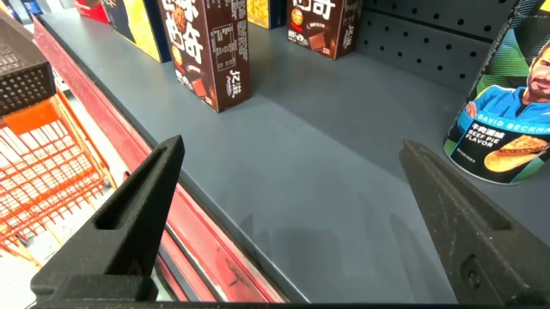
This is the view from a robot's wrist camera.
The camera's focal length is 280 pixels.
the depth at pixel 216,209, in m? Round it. approx. 0.21m
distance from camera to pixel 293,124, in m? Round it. approx. 0.29m
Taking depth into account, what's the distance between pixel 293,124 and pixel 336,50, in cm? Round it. approx. 20cm
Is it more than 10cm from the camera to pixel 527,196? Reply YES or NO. YES
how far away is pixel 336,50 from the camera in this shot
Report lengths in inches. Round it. approx. 17in
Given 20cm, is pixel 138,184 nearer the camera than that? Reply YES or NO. YES
